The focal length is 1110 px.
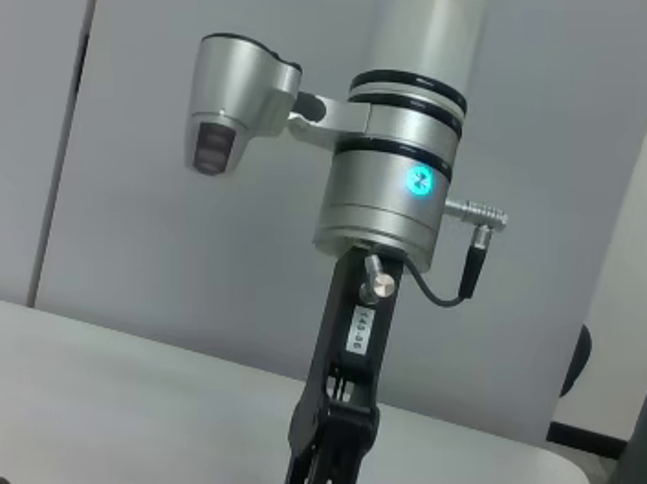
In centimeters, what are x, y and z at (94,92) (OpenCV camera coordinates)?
(-16.0, -10.5, 77.0)

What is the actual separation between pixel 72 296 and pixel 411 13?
0.391 m

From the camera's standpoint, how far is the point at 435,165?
50.1 centimetres

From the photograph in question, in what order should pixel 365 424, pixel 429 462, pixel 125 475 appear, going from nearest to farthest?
1. pixel 365 424
2. pixel 125 475
3. pixel 429 462

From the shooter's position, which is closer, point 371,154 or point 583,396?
point 371,154

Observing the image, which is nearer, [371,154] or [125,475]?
[371,154]

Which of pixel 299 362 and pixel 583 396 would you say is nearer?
pixel 299 362

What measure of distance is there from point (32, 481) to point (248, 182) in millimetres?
293

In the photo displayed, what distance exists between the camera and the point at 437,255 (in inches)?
31.30

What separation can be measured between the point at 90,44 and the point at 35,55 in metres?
0.040

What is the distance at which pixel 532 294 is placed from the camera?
0.799 meters

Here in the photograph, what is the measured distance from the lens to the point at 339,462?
18.48 inches

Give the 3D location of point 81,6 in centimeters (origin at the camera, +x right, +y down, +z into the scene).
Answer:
(-16.6, -16.2, 75.5)

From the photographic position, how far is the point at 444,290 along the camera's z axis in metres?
0.800

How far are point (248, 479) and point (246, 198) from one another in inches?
9.07

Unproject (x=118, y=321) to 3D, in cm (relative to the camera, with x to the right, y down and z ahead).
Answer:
(-15.0, 5.8, 80.7)

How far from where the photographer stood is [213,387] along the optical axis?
2.443ft

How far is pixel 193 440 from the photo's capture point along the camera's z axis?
656 millimetres

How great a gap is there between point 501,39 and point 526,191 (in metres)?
0.106

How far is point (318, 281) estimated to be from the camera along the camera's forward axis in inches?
31.49

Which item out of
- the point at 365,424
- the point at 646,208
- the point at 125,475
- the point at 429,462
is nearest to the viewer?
the point at 365,424

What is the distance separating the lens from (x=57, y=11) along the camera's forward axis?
75.6 cm

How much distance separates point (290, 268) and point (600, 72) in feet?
0.816
